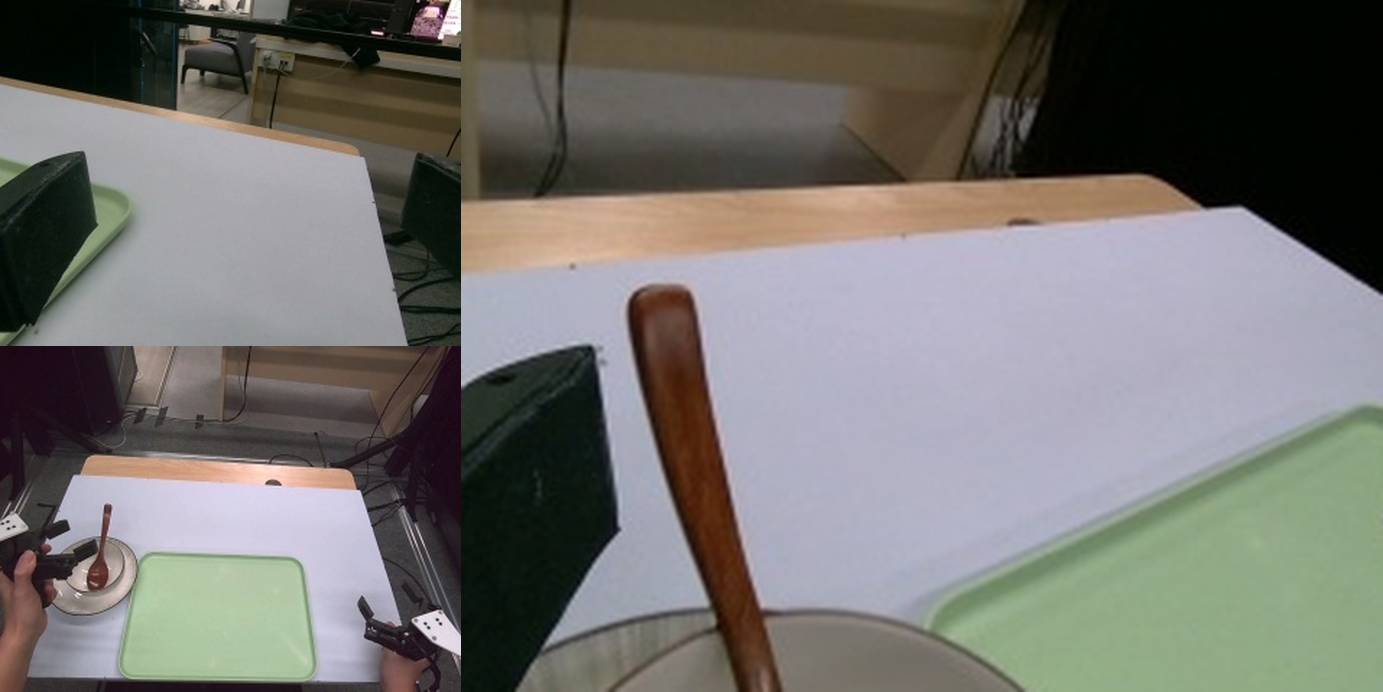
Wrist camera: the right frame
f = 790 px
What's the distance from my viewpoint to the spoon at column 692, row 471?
approx. 166 mm
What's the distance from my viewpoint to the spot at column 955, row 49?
approx. 1899 mm
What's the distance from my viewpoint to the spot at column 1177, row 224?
approx. 646 mm
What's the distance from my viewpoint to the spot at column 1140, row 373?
approx. 446 mm
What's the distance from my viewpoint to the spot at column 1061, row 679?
approx. 265 mm
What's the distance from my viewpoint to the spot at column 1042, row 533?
approx. 322 mm
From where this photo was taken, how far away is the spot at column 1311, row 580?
approx. 340 mm
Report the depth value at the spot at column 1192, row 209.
approx. 748 mm
